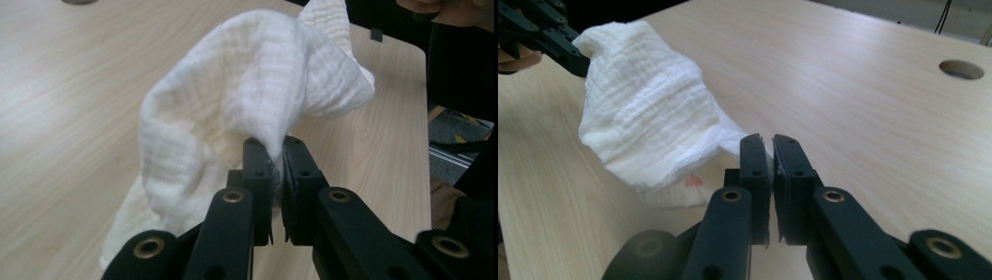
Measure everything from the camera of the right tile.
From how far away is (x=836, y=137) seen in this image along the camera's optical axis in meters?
0.269

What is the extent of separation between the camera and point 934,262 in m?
0.051

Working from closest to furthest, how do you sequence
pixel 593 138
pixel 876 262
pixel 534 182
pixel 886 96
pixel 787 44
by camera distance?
pixel 876 262 < pixel 593 138 < pixel 534 182 < pixel 886 96 < pixel 787 44

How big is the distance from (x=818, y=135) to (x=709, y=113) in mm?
158

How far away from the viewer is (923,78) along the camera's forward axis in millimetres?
325

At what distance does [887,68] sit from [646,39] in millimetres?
325

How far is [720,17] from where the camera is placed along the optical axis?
0.516 m

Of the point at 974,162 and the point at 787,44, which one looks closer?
the point at 974,162

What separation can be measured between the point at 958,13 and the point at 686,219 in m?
1.511

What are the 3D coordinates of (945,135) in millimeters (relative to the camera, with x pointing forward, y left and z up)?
(257, -207, 5)

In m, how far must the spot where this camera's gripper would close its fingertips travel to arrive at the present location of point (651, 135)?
0.065

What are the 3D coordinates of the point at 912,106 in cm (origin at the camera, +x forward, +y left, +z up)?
(29.1, -19.5, 3.9)

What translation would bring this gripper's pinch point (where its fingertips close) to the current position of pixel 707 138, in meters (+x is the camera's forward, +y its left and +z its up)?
(0.030, 0.030, 0.010)

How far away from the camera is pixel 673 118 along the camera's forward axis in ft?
0.467

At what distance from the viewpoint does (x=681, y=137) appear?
14.3cm

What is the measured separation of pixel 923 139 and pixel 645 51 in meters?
0.270

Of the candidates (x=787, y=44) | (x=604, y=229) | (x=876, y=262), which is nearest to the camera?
(x=876, y=262)

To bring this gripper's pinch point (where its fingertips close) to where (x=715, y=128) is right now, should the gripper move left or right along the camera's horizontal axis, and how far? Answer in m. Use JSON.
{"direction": "left", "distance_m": 0.026}

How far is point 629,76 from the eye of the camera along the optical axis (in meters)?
0.141

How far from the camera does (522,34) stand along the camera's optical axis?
0.647 ft

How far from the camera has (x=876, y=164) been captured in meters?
0.240

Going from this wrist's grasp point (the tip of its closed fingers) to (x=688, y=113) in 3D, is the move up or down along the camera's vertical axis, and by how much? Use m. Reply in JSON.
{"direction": "up", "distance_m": 0.024}

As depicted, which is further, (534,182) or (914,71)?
(914,71)

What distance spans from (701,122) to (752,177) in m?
0.079

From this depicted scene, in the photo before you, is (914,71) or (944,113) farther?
(914,71)

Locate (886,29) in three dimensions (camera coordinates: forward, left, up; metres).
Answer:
(0.423, -0.240, 0.187)

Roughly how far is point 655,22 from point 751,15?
0.662 feet
